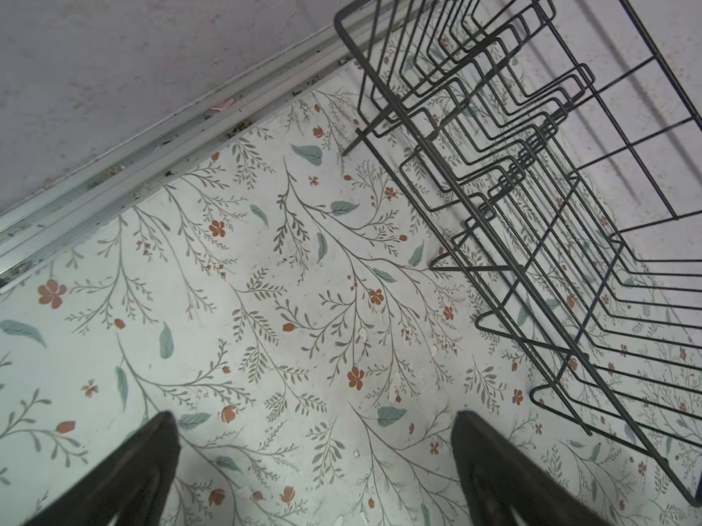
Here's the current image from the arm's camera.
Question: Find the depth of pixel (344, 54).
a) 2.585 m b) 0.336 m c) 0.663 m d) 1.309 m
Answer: b) 0.336 m

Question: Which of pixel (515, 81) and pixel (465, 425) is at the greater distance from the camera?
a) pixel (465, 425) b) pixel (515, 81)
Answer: b) pixel (515, 81)

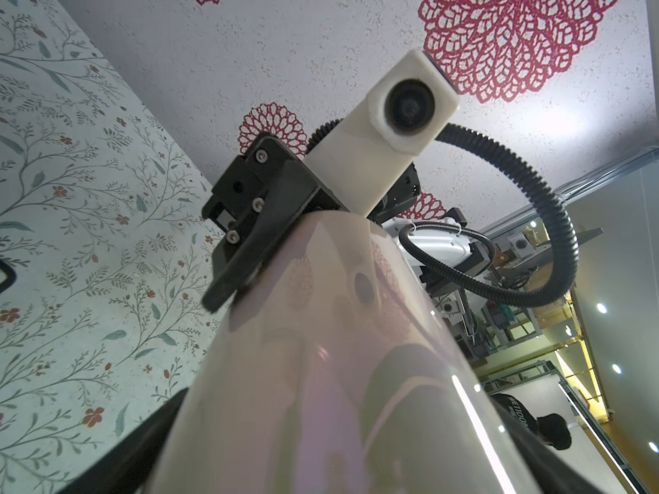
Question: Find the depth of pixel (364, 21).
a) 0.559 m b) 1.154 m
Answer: a) 0.559 m

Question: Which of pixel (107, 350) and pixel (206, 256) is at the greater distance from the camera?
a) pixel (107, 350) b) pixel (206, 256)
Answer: b) pixel (206, 256)

